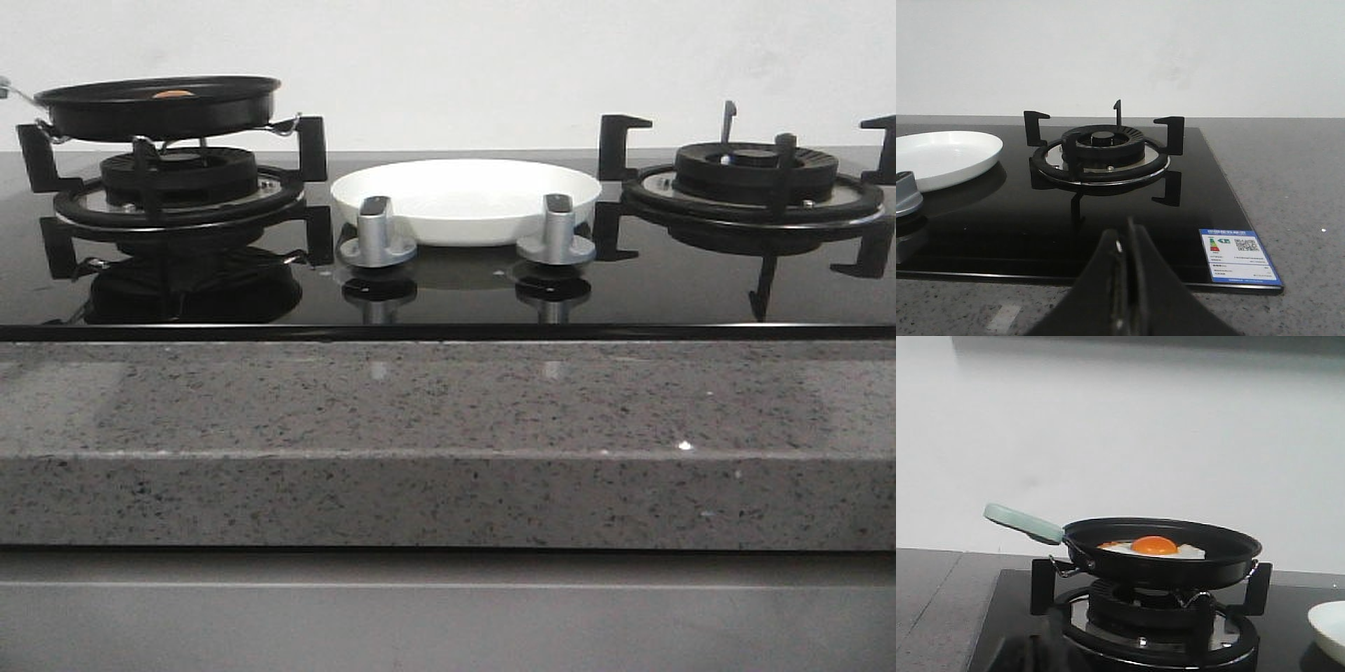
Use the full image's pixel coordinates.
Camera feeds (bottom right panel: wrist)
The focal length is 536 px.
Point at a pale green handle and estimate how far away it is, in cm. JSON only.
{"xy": [1022, 521], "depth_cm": 37.9}
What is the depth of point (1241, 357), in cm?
68.5
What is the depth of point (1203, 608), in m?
0.377
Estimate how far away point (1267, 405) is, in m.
0.700
